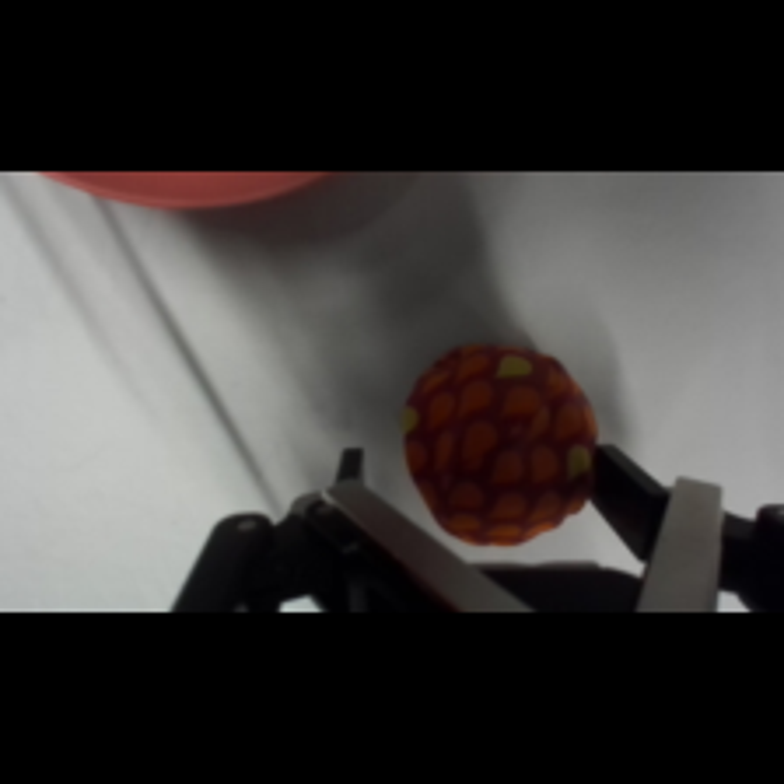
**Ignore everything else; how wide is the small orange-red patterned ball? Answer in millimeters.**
My estimate is 61 mm.

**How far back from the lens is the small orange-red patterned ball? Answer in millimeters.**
136 mm from the camera.

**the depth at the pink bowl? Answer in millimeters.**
Close to 111 mm.

